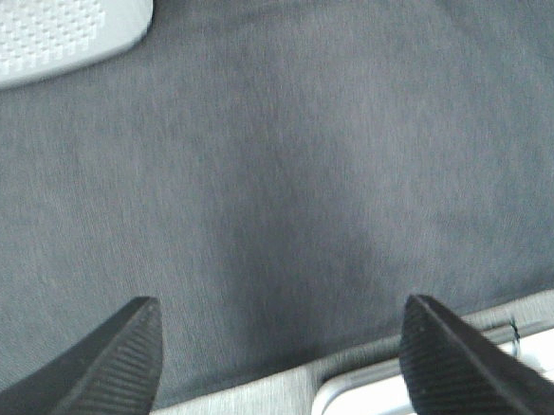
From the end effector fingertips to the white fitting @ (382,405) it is 24.0 cm.
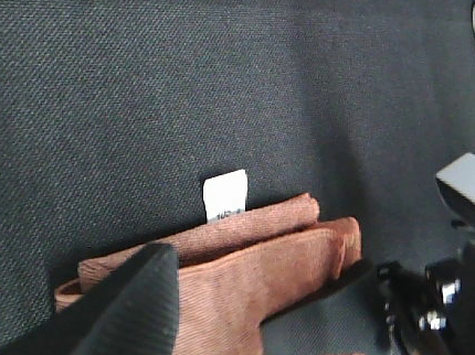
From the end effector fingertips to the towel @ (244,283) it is 19.0 cm.
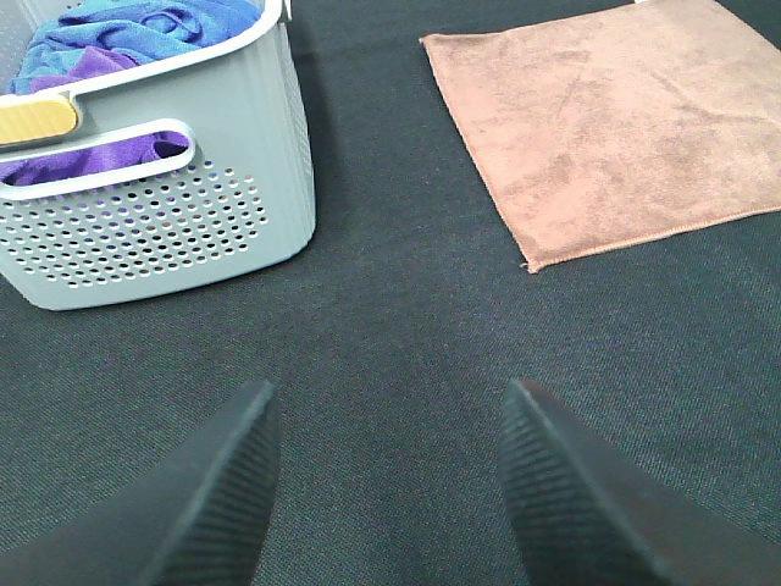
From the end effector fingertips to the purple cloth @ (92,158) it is 32.5 cm.
